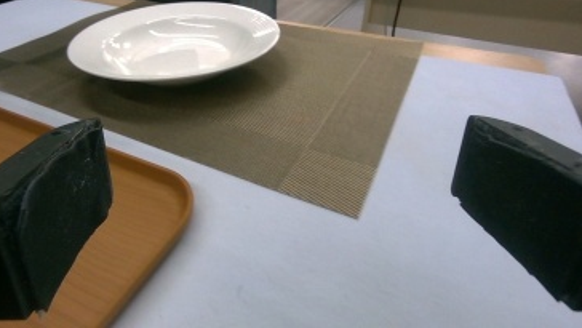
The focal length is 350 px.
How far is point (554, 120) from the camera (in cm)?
28.1
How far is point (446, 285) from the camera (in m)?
0.170
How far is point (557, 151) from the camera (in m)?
0.062
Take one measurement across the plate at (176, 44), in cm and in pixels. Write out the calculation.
Real span ≈ 20.4 cm
Opposite edges: (67, 50), (278, 36)
Apparent span = √((278 - 67)² + (50 - 36)²) = 211 px
